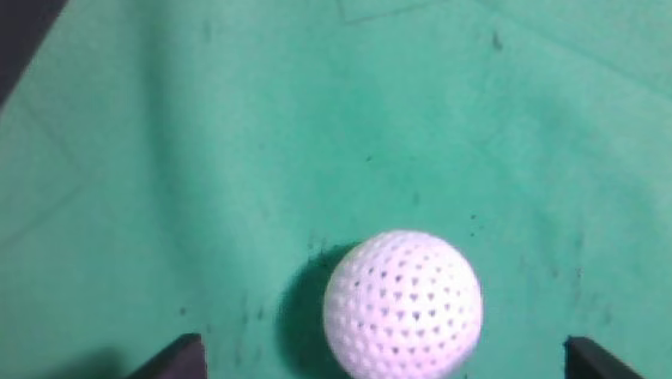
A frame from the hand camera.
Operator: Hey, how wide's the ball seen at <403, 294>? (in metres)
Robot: 0.041 m.
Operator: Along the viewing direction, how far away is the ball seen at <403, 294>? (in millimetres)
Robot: 139 mm.
